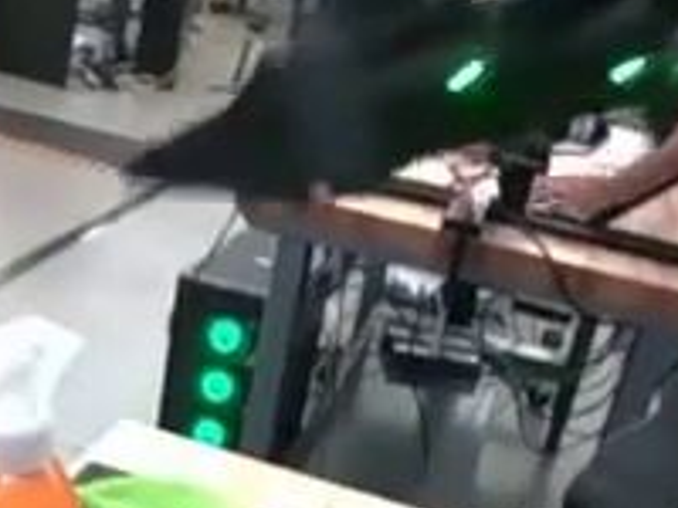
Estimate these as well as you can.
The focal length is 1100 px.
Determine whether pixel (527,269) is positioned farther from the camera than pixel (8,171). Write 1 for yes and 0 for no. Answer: 0
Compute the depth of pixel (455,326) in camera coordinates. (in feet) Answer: 9.7 feet
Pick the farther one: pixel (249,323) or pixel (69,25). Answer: pixel (69,25)
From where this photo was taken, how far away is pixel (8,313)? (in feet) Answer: 10.8 feet
